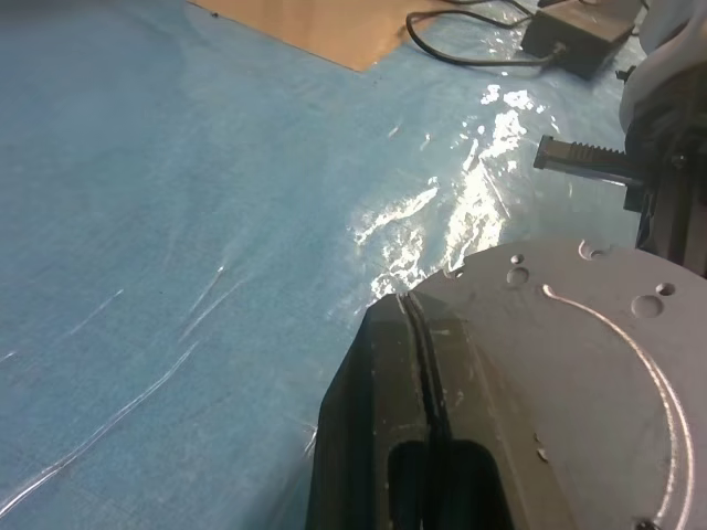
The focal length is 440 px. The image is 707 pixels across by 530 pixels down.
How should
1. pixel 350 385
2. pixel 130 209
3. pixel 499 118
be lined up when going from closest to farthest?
1. pixel 350 385
2. pixel 130 209
3. pixel 499 118

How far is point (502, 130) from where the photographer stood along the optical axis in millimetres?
349

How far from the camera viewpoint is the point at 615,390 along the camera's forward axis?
0.267 feet

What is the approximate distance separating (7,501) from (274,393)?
7.7 centimetres

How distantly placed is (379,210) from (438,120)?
5.22 inches

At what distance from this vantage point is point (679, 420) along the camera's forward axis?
3.00 inches

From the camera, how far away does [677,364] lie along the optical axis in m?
0.083

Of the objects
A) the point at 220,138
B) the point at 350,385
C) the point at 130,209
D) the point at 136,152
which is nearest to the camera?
the point at 350,385

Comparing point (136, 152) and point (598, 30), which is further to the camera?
point (598, 30)

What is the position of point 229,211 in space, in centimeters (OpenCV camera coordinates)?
(-6.2, -2.8, 20.9)

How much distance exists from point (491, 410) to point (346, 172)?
21.0 cm

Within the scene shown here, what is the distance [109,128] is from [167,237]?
0.090 m

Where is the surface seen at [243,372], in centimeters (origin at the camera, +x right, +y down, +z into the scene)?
(-4.0, 3.7, 15.4)

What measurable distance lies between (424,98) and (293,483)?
31.1cm

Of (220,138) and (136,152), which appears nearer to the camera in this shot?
(136,152)

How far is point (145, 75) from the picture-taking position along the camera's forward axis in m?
0.275

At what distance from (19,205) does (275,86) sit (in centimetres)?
18.4

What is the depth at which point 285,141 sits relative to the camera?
0.262 metres

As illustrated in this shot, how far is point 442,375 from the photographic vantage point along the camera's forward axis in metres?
0.067

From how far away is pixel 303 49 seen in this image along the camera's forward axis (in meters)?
0.361

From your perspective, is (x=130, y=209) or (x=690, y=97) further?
(x=130, y=209)

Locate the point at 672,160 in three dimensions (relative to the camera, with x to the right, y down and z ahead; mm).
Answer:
(115, -40, 158)

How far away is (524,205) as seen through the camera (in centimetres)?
28.1
